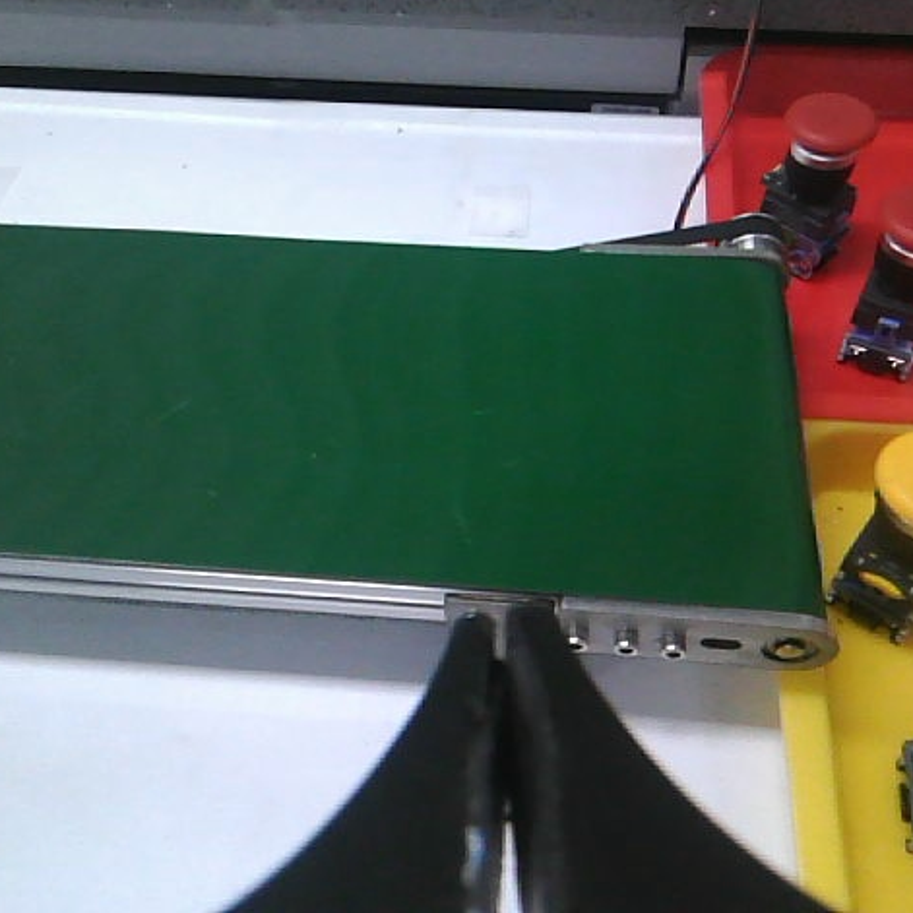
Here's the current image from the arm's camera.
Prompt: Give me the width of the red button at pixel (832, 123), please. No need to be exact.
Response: ~4 centimeters

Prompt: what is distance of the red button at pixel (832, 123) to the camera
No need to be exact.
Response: ~40 centimeters

